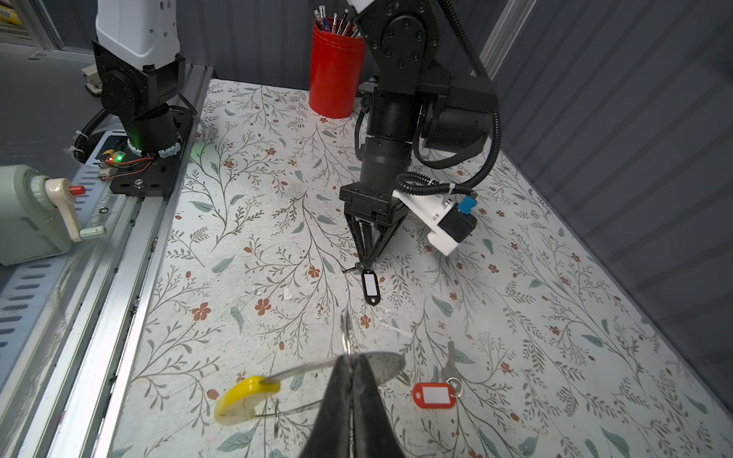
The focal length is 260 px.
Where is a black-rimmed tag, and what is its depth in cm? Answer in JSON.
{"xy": [370, 283], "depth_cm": 34.4}
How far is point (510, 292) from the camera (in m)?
0.391
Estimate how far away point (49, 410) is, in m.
0.211
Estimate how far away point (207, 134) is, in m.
0.463
